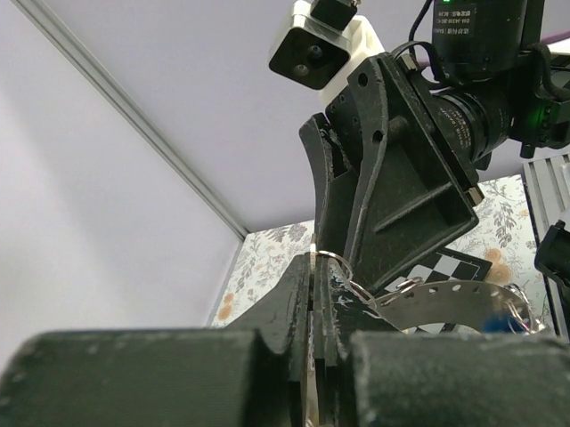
**Which is the more distant of pixel x=477, y=84 and pixel x=31, y=275?**
Farther: pixel x=31, y=275

**What's the depth of pixel x=140, y=162 in this frame? In metres, please.**
I'd estimate 0.896 m.

**depth of pixel x=527, y=240
In metres, please.**
I'd say 0.617 m.

**camera to pixel x=388, y=155 distance pls
In metres, please.**
Depth: 0.191 m.

